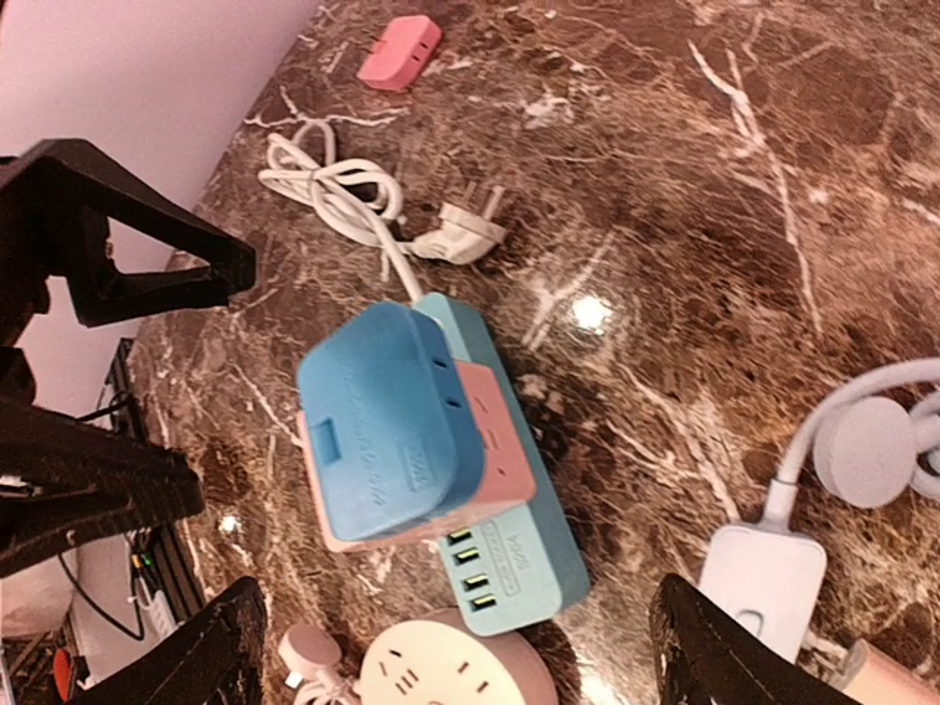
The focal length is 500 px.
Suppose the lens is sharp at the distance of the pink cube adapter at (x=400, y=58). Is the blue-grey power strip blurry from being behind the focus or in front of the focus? In front of the focus.
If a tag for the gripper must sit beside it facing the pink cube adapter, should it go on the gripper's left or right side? Left.
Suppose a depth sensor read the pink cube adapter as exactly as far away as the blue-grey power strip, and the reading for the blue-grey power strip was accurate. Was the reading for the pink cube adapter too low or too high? Too low.
